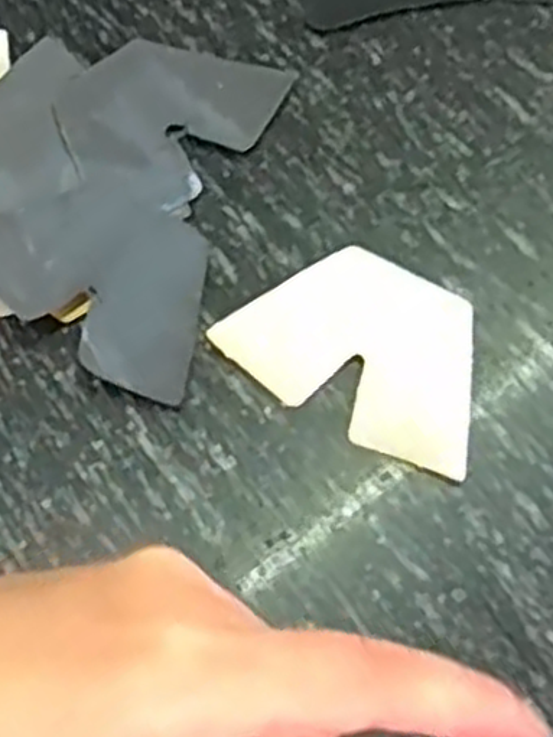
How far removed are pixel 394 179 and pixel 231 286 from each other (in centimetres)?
6.6

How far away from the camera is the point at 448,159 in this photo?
0.331 meters

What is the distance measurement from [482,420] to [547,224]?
0.241ft

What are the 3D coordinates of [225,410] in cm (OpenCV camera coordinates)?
(-1.5, 1.3, 29.3)

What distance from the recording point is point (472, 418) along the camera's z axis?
0.962 feet

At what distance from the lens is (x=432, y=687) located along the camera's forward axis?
19.6 centimetres

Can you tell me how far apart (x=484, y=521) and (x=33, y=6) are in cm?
24.0

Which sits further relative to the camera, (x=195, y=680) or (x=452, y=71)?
(x=452, y=71)

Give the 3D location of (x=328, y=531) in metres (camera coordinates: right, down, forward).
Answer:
(0.014, 0.046, 0.280)

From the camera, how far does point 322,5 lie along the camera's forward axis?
35.4 centimetres

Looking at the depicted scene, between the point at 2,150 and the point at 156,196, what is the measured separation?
0.052 m

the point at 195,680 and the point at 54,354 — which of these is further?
the point at 54,354

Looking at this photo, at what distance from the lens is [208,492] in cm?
28.4

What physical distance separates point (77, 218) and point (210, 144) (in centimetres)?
5.4

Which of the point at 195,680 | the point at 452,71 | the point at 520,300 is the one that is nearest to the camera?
the point at 195,680

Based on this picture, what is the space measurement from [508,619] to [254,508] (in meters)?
0.075

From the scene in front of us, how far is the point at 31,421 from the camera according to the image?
0.291 m

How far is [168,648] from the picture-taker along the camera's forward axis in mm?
179

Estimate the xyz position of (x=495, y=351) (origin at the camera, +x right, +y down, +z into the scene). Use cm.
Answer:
(6.6, -0.5, 30.3)

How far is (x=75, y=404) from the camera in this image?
11.56 inches

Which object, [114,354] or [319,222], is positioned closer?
[114,354]

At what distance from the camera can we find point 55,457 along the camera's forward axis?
11.26 inches

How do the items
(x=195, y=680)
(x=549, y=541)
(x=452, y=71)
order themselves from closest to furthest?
(x=195, y=680) < (x=549, y=541) < (x=452, y=71)
